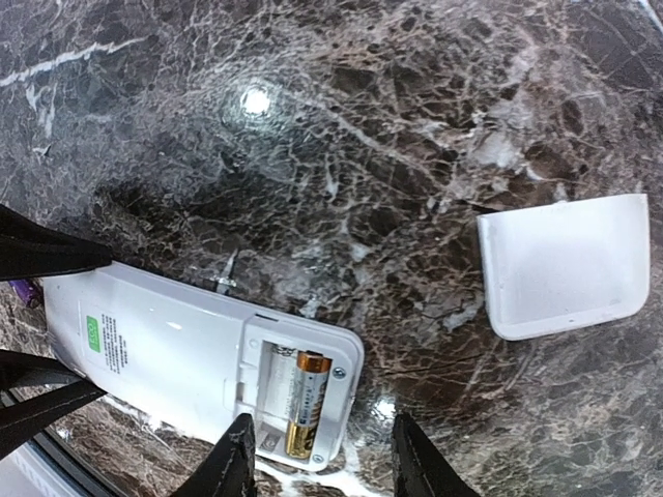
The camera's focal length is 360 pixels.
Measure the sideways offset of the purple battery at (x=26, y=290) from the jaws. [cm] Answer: That's 15.8 centimetres to the left.
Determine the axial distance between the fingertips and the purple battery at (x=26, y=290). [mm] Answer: 57 millimetres more.
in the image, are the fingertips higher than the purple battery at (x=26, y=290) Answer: No.
